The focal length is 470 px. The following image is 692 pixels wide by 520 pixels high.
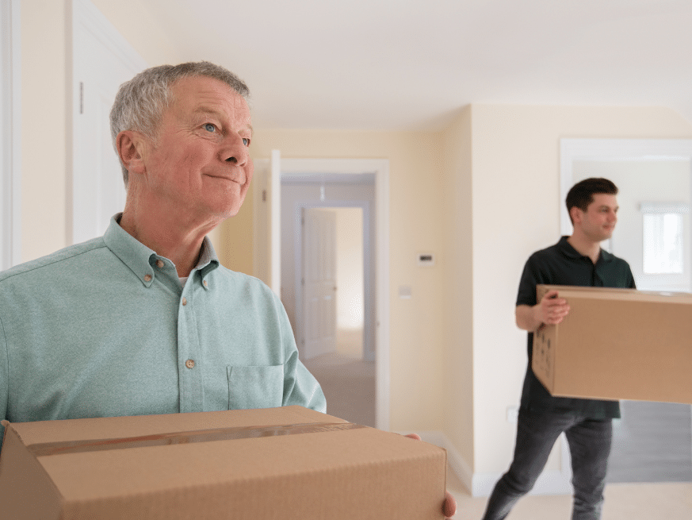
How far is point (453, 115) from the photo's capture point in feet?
10.9

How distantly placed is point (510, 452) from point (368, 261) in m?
3.88

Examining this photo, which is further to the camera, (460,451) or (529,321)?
(460,451)

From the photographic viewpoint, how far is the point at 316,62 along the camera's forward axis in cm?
239

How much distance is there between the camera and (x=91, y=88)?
146 cm

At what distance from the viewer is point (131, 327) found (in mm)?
691

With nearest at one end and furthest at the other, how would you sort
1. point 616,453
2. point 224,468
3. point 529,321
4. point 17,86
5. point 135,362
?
1. point 224,468
2. point 135,362
3. point 17,86
4. point 529,321
5. point 616,453

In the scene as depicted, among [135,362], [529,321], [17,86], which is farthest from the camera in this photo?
[529,321]

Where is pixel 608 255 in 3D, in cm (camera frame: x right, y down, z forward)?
(115, -2, 203)

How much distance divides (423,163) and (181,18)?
227cm

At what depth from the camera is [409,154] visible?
148 inches

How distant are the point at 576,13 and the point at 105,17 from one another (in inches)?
68.9

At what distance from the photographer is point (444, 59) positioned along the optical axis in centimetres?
234

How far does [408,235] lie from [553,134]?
50.1 inches

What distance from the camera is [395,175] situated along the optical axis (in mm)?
3744

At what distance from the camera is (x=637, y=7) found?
1.81 m

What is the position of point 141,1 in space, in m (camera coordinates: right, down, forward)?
(-0.78, -0.99, 1.79)

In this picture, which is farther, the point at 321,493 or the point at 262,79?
the point at 262,79

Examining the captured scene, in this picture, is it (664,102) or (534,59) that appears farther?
(664,102)

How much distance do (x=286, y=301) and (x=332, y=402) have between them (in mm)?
2230

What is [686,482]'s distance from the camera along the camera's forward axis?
10.3ft

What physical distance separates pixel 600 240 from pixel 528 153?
1182mm

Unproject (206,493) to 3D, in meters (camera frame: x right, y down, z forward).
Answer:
(-0.11, 0.18, 0.36)
